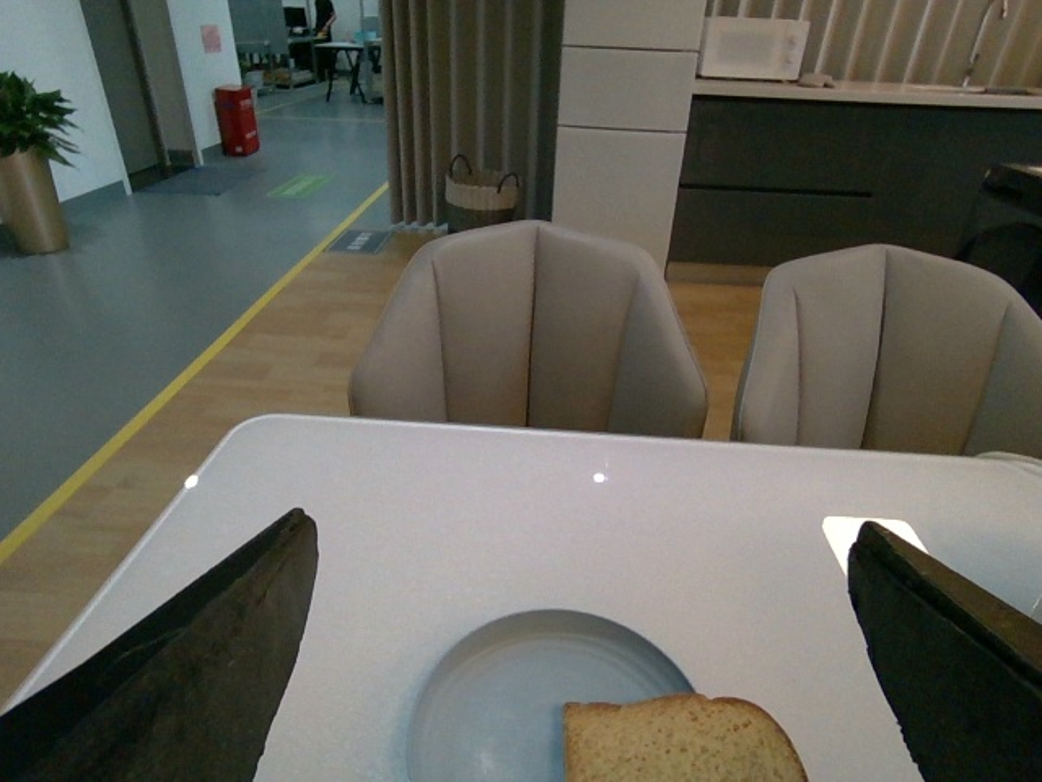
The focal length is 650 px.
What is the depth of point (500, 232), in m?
0.894
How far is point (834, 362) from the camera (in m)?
0.871
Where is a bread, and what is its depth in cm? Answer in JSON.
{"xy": [686, 742], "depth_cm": 39.2}
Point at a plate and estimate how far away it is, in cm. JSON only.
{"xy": [505, 699], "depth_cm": 45.5}
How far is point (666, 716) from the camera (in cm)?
40.9
